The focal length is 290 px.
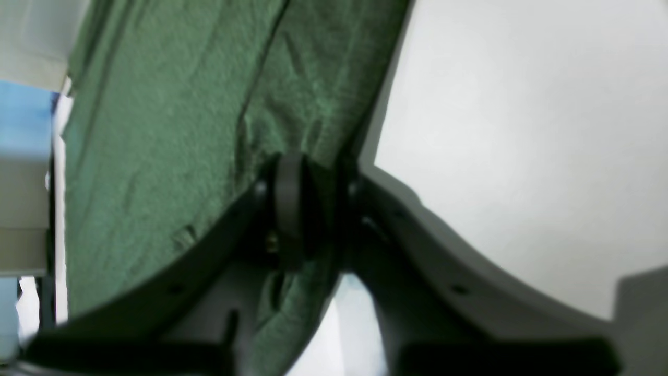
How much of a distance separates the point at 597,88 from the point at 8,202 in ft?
2.626

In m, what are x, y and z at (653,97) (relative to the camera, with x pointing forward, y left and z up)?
(0.059, -0.068, 0.019)

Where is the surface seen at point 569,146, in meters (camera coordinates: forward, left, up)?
(0.067, -0.056, 0.010)

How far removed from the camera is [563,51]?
6.9 cm

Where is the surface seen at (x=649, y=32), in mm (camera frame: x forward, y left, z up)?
(60, -68, 33)

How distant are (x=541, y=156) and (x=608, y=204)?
0.055 ft

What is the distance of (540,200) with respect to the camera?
71 mm

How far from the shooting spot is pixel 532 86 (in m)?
0.073

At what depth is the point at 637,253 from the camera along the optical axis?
6.0 cm

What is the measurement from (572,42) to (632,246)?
1.93 inches

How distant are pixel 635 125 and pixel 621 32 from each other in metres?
0.021

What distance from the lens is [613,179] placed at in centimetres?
6.3

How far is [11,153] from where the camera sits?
1.737 feet

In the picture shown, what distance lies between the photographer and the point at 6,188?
1.705 feet

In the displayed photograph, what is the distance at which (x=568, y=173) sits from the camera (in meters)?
0.067

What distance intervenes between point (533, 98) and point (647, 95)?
2.1 centimetres

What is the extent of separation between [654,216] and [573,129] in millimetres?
24

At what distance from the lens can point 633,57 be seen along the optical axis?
6.1 cm
